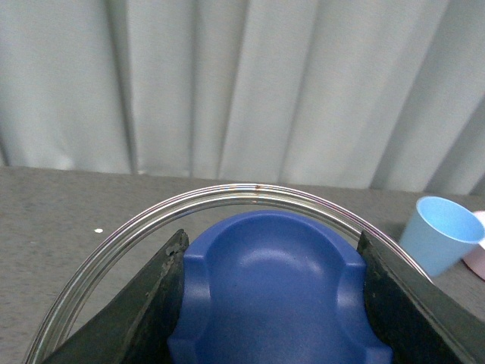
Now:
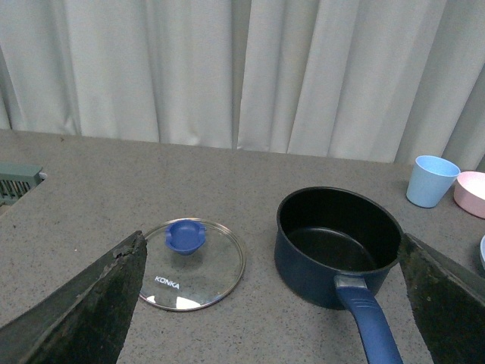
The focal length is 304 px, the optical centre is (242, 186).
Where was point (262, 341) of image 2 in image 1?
out of view
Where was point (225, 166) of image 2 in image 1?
[112, 213]
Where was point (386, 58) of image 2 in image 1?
[373, 35]
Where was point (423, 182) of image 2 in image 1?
[431, 245]
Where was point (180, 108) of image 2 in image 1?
[30, 112]
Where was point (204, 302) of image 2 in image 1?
out of view
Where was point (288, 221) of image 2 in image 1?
out of view
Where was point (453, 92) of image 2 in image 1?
[462, 92]
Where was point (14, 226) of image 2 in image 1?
out of view
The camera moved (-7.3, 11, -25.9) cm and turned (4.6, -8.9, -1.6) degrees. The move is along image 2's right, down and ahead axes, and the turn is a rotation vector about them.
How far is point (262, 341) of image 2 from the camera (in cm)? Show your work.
Match in image 1: out of view, so can't triangulate
Depth ≈ 34.9 cm
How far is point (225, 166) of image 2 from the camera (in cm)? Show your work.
Match in image 1: (112, 213)
Lens distortion: small
Corrected for the turn = (112, 213) rotated by (-4.6, 8.9, 1.6) degrees = (163, 233)
Disparity in y = 233 − 166 = 67 px
Pixels from centre = 233 − 186 = 47 px
Depth = (focal length × move down − pixels from centre × move ahead) / disparity = (304 × 11 − 47 × (-25.9)) / 67 = (3344 − (-1217.3)) / 67 = 4561.3 / 67 = 68.1 cm
